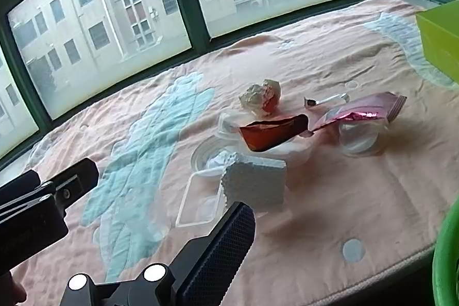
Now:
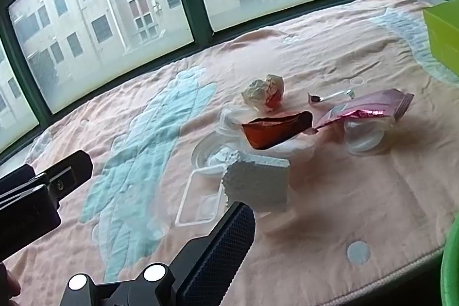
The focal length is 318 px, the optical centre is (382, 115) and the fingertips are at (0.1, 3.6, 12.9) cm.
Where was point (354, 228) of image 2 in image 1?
[348, 228]
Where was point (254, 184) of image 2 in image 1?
[252, 185]
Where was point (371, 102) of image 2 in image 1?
[365, 105]
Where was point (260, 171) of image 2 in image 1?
[258, 172]
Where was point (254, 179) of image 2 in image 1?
[252, 180]
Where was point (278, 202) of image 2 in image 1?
[275, 202]
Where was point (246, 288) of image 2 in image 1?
[244, 288]
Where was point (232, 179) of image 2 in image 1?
[231, 180]
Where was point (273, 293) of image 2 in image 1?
[271, 293]
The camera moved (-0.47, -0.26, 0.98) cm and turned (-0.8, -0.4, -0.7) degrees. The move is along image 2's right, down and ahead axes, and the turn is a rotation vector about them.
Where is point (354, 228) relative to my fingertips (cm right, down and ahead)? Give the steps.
Same point in image 1: (348, 228)
Lens distortion: small
Corrected for the turn = (348, 228) rotated by (0.8, 0.4, 0.7) degrees = (349, 223)
Disparity in x = 349 - 354 = -5 px, too small to triangulate
Estimated depth: about 29.1 cm
Right of the camera: about -2.7 cm
Down from the camera: about 10.9 cm
From the fingertips = (right, down, depth) - fingertips = (-2.7, 10.9, 29.1) - (0.1, 3.6, 12.9) = (-2.8, 7.3, 16.2) cm
Between the fingers? no
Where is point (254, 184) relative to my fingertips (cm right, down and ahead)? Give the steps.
Same point in image 1: (252, 185)
Lens distortion: too large to triangulate
Estimated depth: about 26.7 cm
Right of the camera: about -11.6 cm
Down from the camera: about 6.2 cm
From the fingertips = (right, down, depth) - fingertips = (-11.6, 6.2, 26.7) - (0.1, 3.6, 12.9) = (-11.7, 2.6, 13.8) cm
Between the fingers? no
